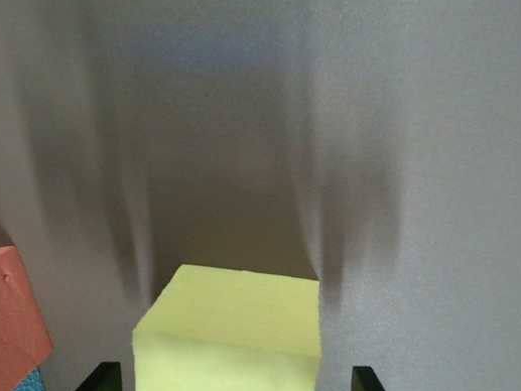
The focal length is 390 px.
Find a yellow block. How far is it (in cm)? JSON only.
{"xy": [229, 349], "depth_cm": 12.3}
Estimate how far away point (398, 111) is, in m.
0.153
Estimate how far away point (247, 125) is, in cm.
16.0
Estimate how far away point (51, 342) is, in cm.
20.3
